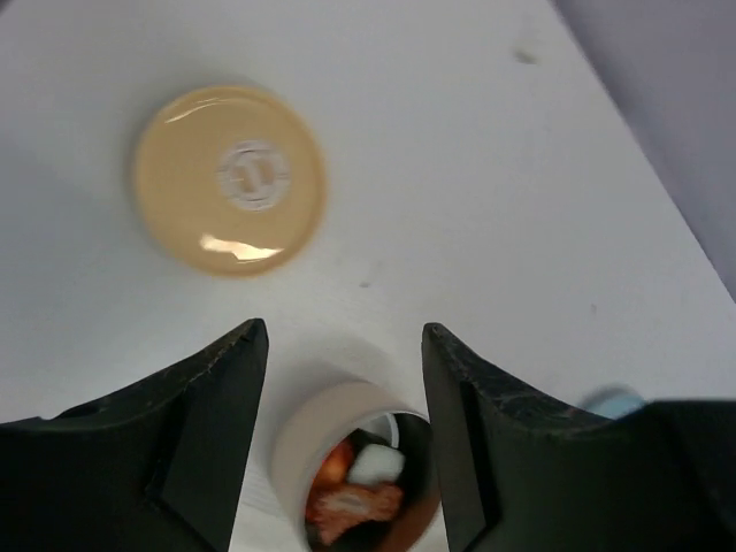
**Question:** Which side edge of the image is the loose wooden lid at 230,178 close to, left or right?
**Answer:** Left.

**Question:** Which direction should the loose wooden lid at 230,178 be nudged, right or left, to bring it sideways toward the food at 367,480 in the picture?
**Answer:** Right.

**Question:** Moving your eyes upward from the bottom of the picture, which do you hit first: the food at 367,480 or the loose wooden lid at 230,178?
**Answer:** The food.

